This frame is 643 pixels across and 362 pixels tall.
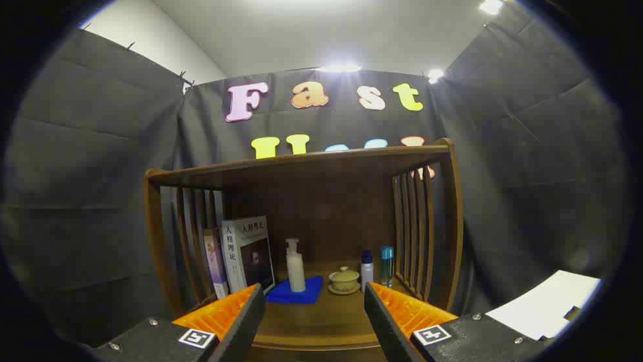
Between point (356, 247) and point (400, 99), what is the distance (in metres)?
1.06

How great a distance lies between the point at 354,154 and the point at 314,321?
0.40m

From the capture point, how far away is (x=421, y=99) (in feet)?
3.87

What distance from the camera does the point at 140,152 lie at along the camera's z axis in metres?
0.76

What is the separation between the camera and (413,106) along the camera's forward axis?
1.17 meters

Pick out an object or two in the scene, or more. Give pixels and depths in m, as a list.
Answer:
- white pump bottle [295,267]: 0.509 m
- lidded tea bowl [344,279]: 0.478 m
- countertop [324,324]: 0.346 m
- brown wooden cabinet [305,227]: 0.621 m

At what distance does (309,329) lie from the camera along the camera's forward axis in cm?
32.9

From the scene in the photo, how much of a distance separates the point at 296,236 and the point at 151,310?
0.85m

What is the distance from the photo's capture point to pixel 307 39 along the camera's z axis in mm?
1681

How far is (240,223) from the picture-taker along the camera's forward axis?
0.46 metres

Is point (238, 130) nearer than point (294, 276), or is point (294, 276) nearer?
point (294, 276)

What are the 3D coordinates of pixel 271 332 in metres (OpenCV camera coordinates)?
(-0.098, 0.350, 0.316)

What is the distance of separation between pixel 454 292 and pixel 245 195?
626 millimetres

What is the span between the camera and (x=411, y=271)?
44.4 centimetres

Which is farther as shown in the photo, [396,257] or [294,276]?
[396,257]

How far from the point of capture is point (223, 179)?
1.327 ft

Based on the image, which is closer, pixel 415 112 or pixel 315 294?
pixel 315 294

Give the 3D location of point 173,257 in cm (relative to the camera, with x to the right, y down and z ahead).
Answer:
(-71.9, 41.7, 79.1)
